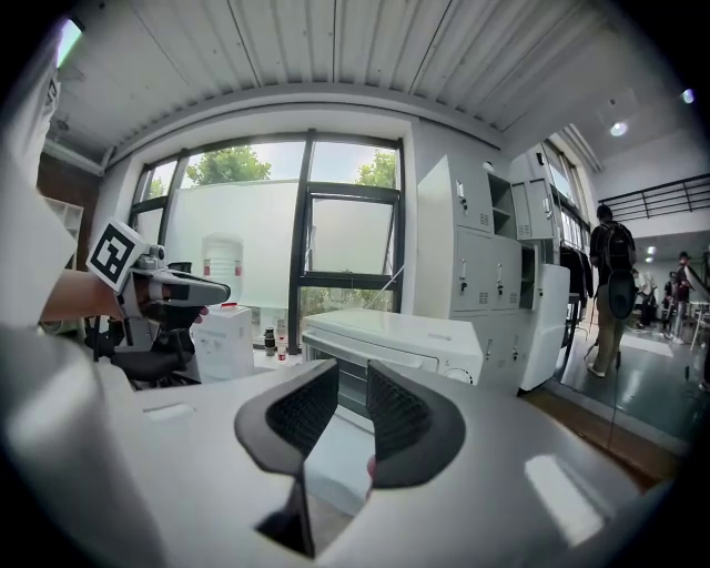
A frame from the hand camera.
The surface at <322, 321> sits 41.3 cm from the camera.
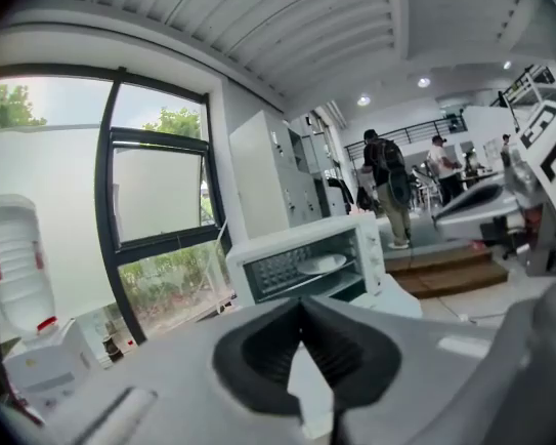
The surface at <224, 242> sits 137.8 cm from the camera.
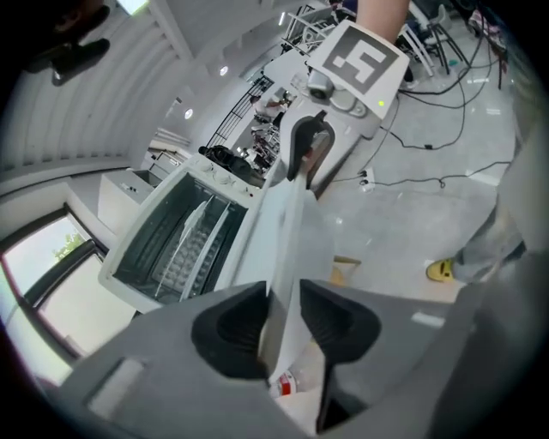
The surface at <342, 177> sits 126.6 cm from the camera.
